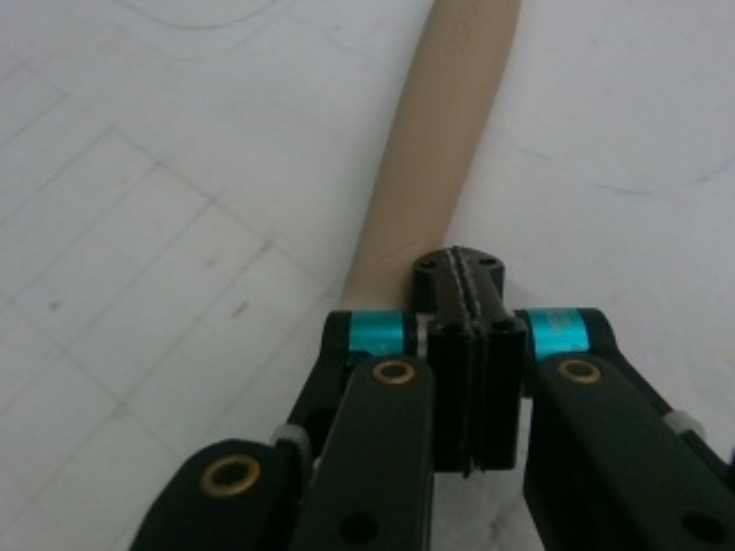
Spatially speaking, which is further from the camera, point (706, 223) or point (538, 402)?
point (706, 223)

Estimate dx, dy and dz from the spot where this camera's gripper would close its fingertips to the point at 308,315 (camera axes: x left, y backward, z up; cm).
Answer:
(3.0, -0.2, -0.1)

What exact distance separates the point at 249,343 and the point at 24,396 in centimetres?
5.0

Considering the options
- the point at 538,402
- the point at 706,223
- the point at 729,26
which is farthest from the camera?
the point at 729,26

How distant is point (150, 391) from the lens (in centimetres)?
11.1

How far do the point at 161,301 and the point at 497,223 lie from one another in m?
0.080

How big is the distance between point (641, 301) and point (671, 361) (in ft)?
0.044

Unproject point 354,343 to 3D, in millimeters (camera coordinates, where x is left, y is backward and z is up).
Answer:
(2, -84, -11)

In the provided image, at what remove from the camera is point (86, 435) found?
108 millimetres

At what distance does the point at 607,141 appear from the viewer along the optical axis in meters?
0.118

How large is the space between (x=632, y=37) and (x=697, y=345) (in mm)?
85

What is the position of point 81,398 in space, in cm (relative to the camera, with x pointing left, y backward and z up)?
(6.2, -11.1, -2.7)

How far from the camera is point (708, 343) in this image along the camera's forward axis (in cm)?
9.8

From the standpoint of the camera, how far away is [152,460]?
0.345 feet

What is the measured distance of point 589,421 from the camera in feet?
0.195

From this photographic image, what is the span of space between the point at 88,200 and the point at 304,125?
57mm

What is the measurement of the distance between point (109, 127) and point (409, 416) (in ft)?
0.383

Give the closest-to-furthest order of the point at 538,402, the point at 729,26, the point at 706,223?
1. the point at 538,402
2. the point at 706,223
3. the point at 729,26

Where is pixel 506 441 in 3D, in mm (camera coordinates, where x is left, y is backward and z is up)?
(-22, -78, -27)

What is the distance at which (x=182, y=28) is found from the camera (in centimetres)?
14.4

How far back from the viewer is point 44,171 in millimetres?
132

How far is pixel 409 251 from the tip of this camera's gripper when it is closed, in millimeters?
20

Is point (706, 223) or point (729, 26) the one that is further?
point (729, 26)

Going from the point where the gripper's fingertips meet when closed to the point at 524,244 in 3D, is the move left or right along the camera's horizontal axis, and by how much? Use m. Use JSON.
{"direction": "right", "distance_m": 0.019}

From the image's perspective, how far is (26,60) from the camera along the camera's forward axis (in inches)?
5.68

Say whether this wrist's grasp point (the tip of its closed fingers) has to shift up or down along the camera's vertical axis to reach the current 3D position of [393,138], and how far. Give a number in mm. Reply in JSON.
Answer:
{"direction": "up", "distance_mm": 40}
